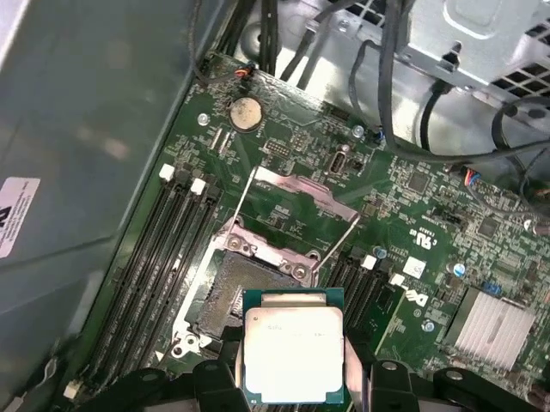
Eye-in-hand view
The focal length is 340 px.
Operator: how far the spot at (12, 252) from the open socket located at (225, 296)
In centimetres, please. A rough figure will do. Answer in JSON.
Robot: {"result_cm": 13}
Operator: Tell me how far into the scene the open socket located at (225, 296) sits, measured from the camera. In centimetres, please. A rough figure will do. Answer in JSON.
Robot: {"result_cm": 22}
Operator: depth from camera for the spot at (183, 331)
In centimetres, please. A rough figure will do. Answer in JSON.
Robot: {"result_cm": 23}
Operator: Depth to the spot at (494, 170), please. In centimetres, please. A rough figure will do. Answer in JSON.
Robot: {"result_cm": 24}
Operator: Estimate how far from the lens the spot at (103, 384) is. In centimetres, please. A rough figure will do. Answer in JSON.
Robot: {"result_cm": 22}
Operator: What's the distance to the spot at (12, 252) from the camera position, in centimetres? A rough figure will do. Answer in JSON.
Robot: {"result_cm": 12}
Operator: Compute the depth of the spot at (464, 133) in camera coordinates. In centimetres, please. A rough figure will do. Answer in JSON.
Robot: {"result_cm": 24}
